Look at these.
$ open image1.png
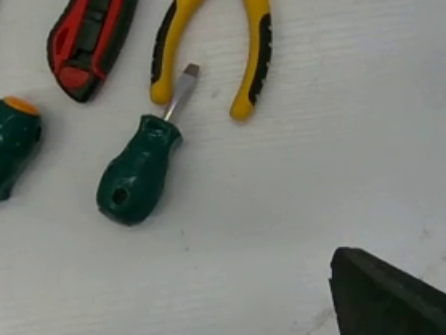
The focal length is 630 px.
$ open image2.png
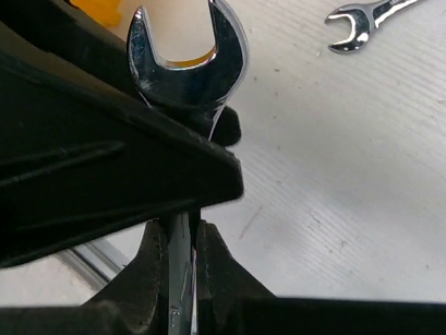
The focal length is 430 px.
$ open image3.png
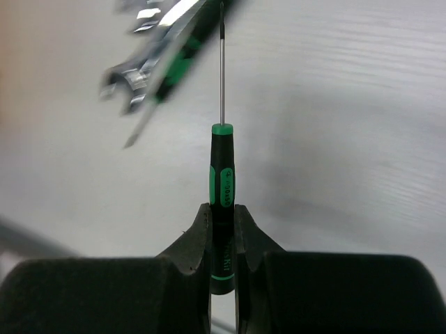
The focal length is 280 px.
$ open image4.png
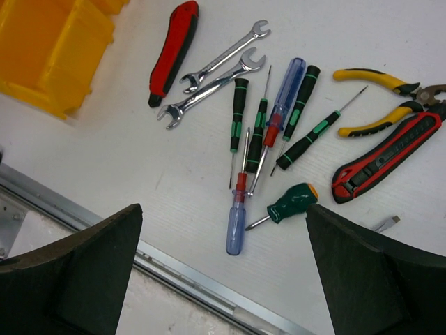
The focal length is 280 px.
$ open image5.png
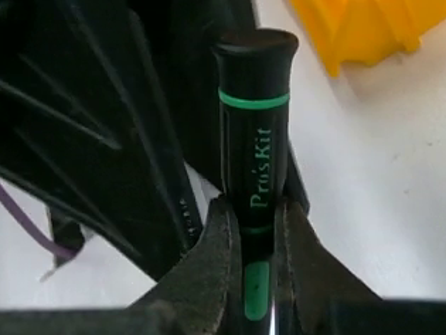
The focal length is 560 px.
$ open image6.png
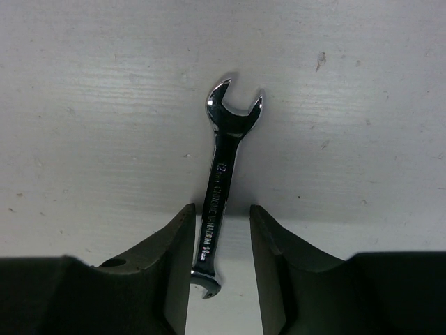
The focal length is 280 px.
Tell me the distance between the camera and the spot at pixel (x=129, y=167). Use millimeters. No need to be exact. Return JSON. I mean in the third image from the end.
{"answer_mm": 399}

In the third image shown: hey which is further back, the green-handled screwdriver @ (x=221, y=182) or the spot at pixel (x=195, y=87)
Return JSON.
{"answer": "spot at pixel (x=195, y=87)"}

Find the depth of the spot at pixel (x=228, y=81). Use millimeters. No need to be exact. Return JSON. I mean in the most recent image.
{"answer_mm": 113}

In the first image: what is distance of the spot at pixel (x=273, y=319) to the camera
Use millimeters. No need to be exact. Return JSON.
{"answer_mm": 350}

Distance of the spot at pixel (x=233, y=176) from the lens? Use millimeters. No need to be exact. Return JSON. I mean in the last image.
{"answer_mm": 138}

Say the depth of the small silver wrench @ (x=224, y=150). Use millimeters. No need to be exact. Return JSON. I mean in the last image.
{"answer_mm": 129}

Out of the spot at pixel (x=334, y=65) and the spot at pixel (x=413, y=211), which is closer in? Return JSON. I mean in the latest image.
{"answer": "spot at pixel (x=334, y=65)"}

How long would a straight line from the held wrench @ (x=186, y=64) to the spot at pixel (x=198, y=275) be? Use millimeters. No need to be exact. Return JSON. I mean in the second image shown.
{"answer_mm": 57}

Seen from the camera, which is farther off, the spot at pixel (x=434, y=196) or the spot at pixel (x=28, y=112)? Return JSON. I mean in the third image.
{"answer": "spot at pixel (x=28, y=112)"}

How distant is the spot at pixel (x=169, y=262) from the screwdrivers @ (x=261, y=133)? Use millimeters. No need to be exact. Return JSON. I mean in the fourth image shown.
{"answer_mm": 212}

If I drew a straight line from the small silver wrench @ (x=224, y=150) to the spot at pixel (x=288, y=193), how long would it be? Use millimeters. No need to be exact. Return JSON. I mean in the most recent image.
{"answer_mm": 42}

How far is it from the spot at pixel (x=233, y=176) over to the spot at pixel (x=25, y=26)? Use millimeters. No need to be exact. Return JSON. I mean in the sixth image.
{"answer_mm": 106}

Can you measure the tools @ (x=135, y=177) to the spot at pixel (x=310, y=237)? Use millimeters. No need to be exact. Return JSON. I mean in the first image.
{"answer_mm": 101}

